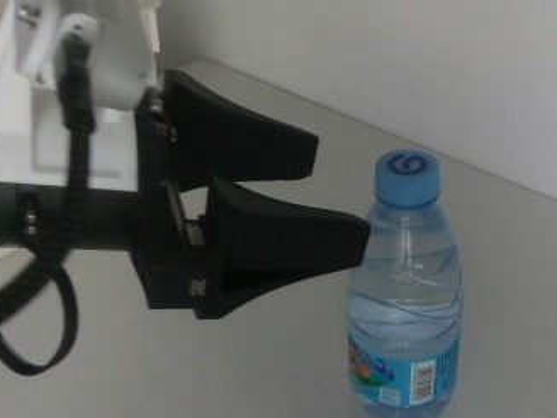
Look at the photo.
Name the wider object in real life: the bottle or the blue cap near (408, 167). the bottle
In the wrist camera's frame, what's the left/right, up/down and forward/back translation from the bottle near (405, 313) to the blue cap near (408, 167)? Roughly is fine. right: 0 inches / up: 3 inches / back: 1 inch
